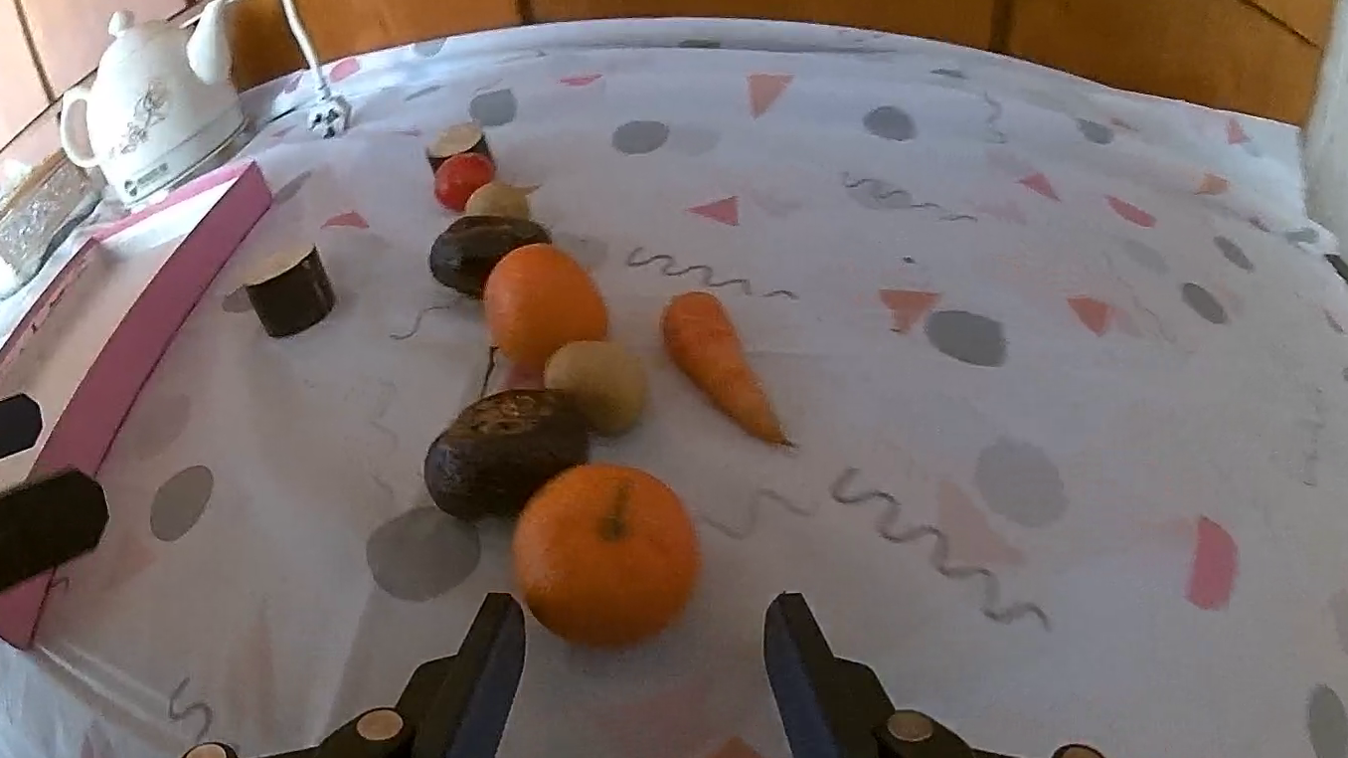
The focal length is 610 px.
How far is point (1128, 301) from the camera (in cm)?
20.0
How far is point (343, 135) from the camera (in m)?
0.338
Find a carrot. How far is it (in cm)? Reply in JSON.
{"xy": [697, 330], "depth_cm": 17.9}
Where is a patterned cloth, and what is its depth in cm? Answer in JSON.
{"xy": [1111, 478], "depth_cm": 14.7}
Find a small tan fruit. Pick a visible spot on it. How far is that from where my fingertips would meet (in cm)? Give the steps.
Where the fingertips would meet: pixel (646, 610), depth: about 12.9 cm
Small tan fruit: pixel (597, 375), depth: about 16.3 cm
Ahead = object depth - fingertip depth = 16.3 - 12.9 = 3.4 cm
Right of the fingertips: about -1.3 cm
Down from the fingertips: about -5.4 cm
Total distance = sqrt(ahead^2 + right^2 + down^2) = sqrt(3.4^2 + (-1.3)^2 + (-5.4)^2) = 6.5 cm
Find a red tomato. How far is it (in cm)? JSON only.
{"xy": [465, 173], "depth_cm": 26.0}
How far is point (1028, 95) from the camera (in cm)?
32.9
